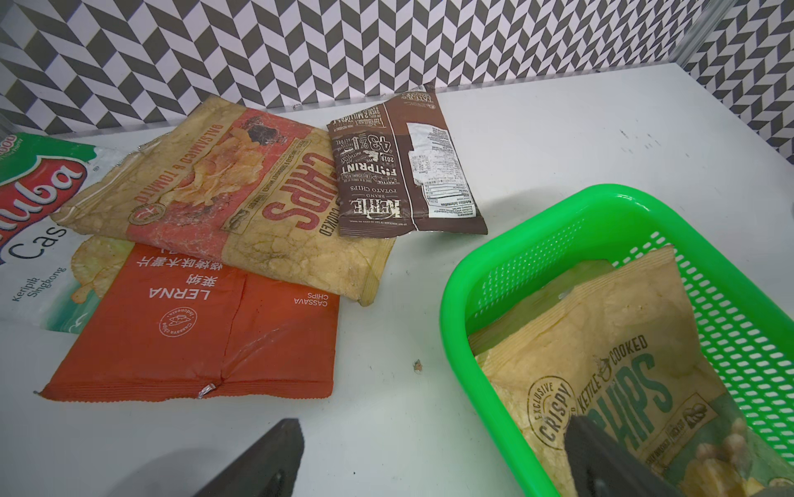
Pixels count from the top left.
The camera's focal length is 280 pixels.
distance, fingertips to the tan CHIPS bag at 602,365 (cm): 20
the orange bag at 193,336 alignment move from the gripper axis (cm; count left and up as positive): 18, -6
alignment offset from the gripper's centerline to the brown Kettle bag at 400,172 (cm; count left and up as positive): 2, 3
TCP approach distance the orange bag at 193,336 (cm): 12
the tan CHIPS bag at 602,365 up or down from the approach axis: down
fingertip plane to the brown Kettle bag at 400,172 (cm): 27
